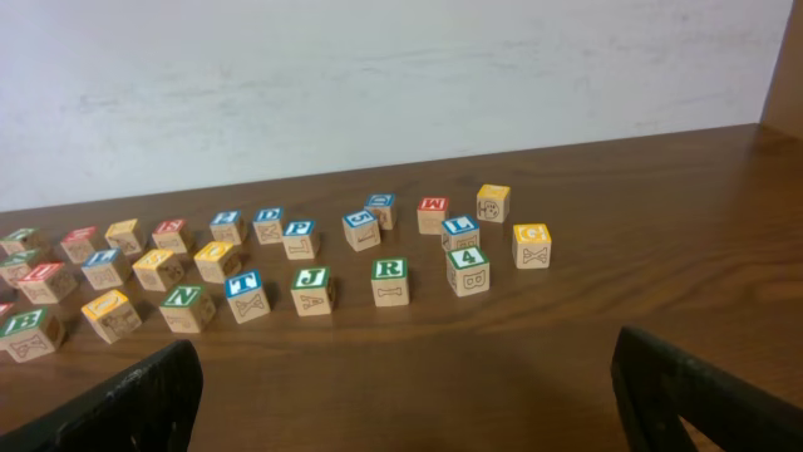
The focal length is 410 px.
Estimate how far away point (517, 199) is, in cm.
49.2
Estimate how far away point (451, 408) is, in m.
0.266
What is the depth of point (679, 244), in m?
0.384
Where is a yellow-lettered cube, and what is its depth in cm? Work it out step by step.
Location: (109, 313)
Edges: (100, 298), (125, 335)
Span in the image = √((125 - 100)² + (335 - 298)²) = 45 px
Real span ≈ 4.0 cm
Distance = focal length × real span / span in the image = 410 × 4.0 / 45 = 36.4 cm
